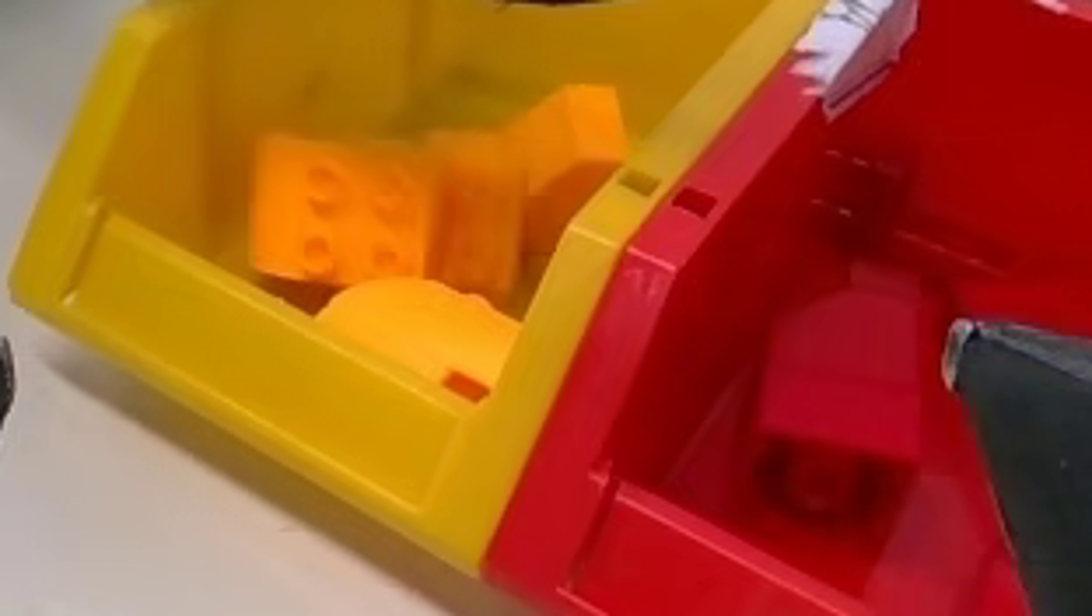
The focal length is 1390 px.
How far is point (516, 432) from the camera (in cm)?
23.4
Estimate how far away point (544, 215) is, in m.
0.32
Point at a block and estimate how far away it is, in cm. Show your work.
Location: (341, 208)
Edges: (252, 205), (436, 222)
Size in the image = √((436 − 252)² + (222 − 205)²) = 185 px
Real size ≈ 4.1 cm
Depth = focal length × real size ÷ size in the image = 1390 × 4.1 ÷ 185 = 30.8 cm
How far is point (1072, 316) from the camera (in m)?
0.31
